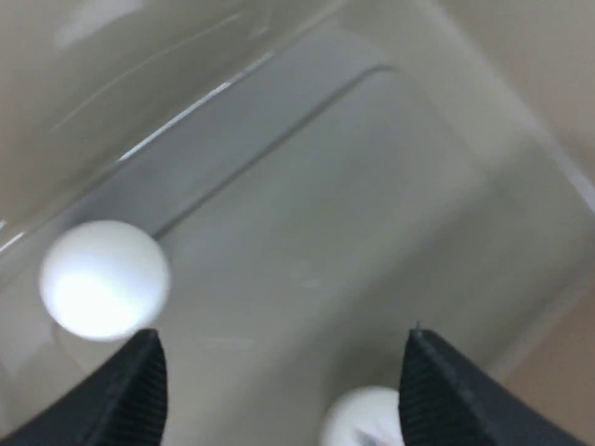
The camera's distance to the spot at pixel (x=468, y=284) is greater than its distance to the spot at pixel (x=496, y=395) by 16.3 centimeters.
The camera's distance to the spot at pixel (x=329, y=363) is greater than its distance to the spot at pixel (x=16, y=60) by 8.4 centimeters.
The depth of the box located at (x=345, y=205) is 23.9 centimeters.
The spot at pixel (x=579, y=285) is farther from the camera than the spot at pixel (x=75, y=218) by 3.5 centimeters.
